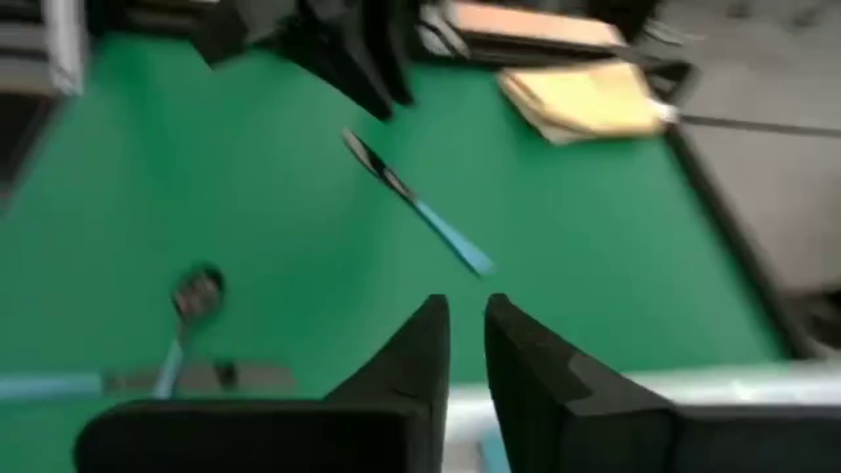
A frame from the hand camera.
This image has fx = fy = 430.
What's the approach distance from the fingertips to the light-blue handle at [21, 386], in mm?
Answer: 135
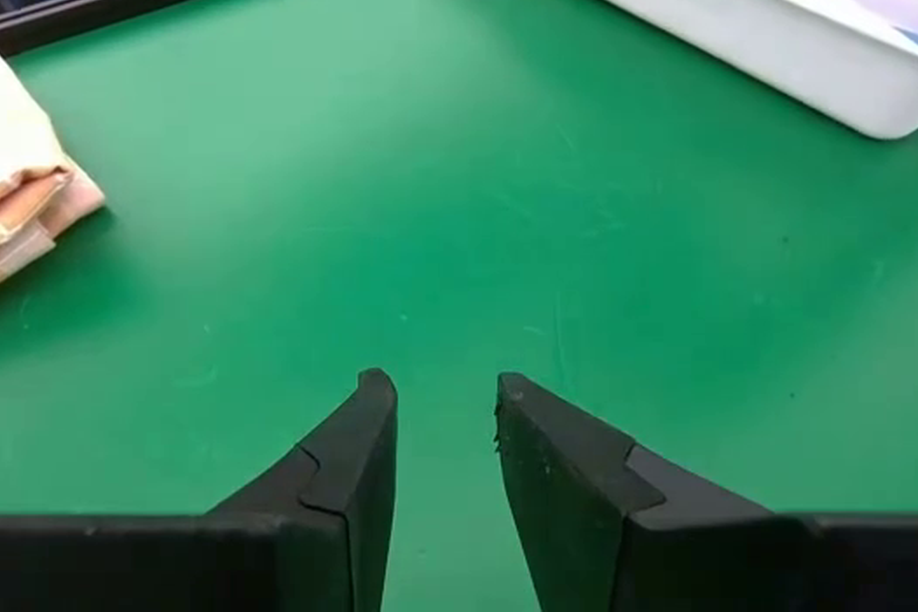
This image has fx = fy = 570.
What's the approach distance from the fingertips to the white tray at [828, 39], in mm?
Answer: 194
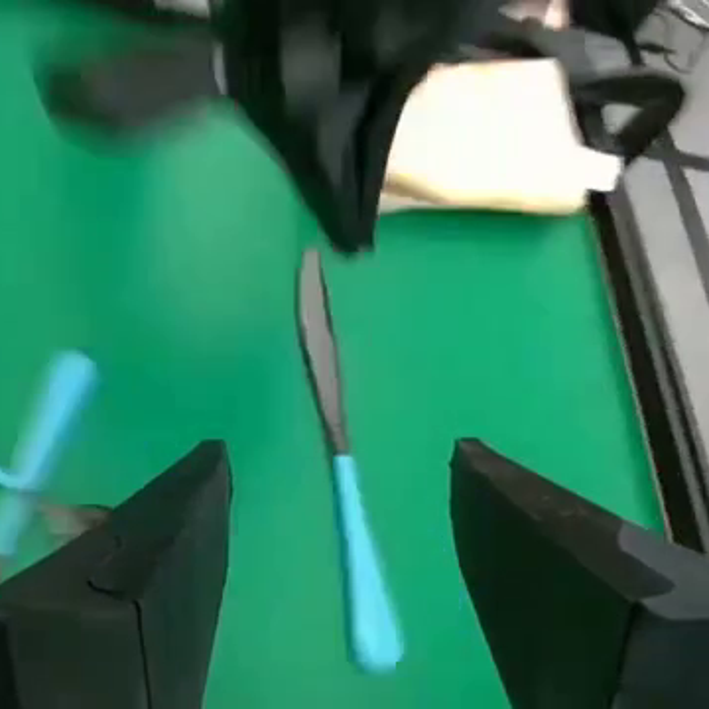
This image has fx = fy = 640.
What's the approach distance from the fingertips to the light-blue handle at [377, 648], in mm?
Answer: 132
